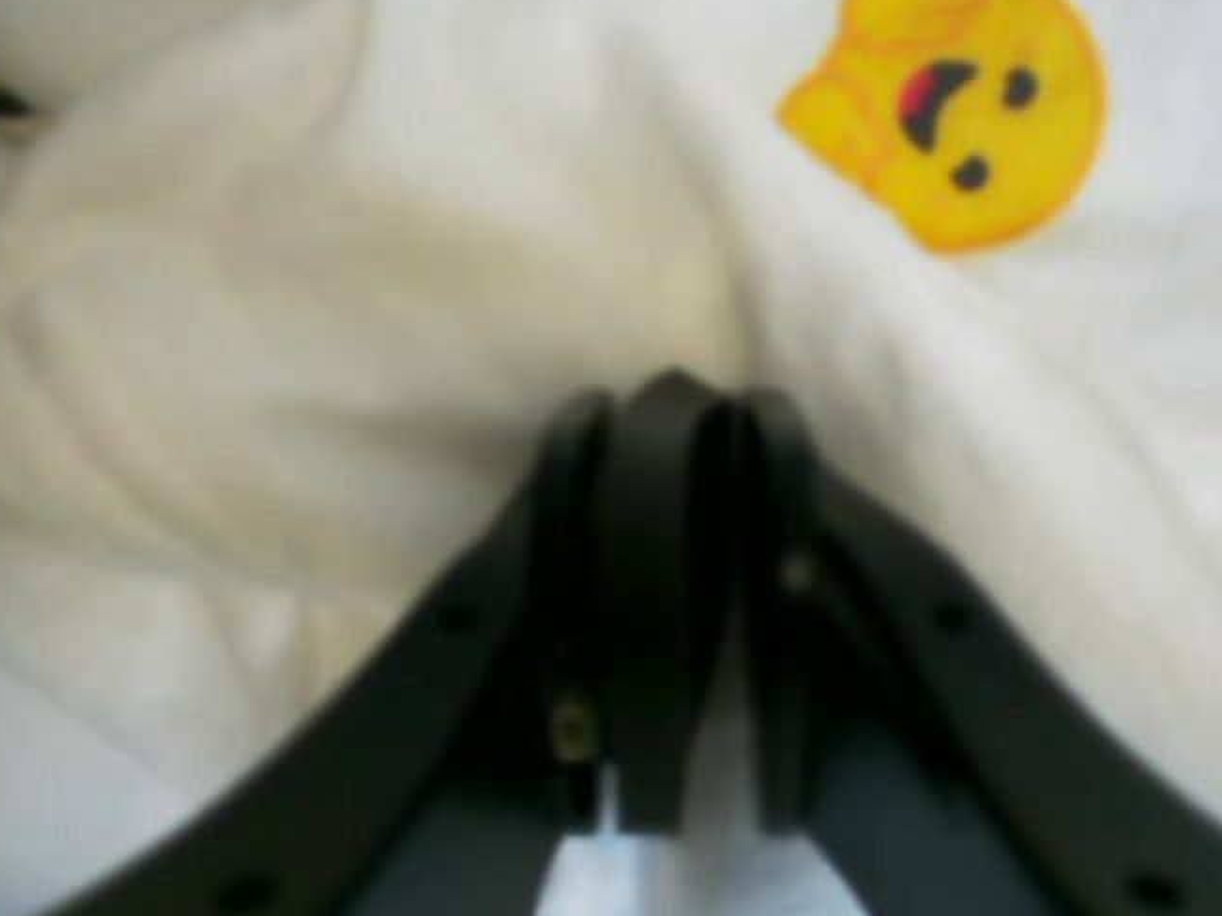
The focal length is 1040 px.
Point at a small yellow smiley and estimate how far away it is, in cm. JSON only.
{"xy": [954, 95], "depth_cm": 12.0}
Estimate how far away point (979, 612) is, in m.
0.084
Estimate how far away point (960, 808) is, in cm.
6.8
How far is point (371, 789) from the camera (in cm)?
6.6
